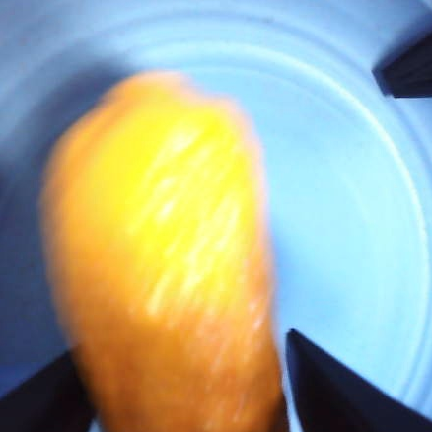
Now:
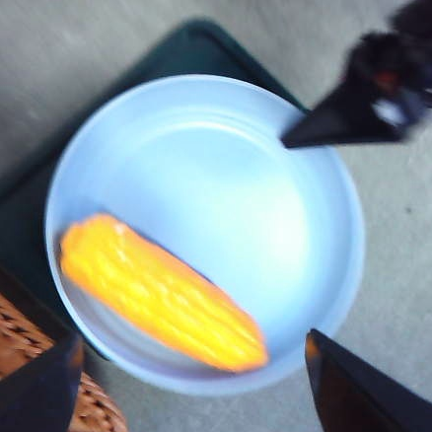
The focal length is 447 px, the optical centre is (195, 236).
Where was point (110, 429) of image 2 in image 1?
out of view
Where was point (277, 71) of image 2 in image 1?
out of view
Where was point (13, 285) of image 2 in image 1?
out of view
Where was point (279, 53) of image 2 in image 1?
out of view
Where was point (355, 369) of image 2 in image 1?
on the gripper
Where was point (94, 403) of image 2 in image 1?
out of view
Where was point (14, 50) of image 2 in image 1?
out of view
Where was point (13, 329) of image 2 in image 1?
out of view
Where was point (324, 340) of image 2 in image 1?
on the gripper
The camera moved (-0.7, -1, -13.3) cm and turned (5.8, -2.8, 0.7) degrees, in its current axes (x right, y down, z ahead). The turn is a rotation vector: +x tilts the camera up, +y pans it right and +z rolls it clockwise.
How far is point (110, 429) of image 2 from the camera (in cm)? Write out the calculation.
Same point in image 1: out of view, so can't triangulate
Estimated depth ≈ 26.9 cm
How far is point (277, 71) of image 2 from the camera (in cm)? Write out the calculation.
Same point in image 1: out of view, so can't triangulate
Estimated depth ≈ 40.9 cm
